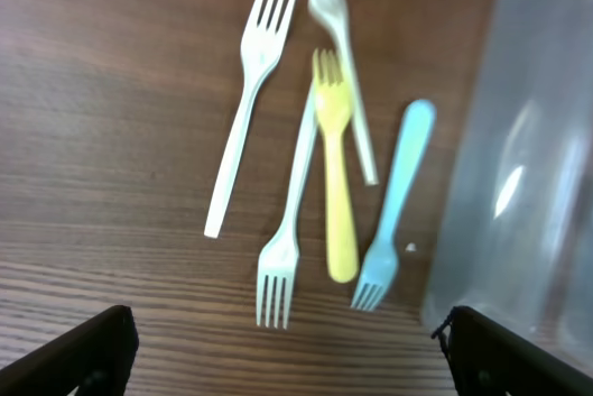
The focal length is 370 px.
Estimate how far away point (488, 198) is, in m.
0.285
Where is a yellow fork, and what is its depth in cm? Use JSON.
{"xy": [334, 104], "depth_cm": 25.3}
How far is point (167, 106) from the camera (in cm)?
23.4
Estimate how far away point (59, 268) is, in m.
0.229
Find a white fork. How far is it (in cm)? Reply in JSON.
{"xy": [265, 33], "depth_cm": 24.2}
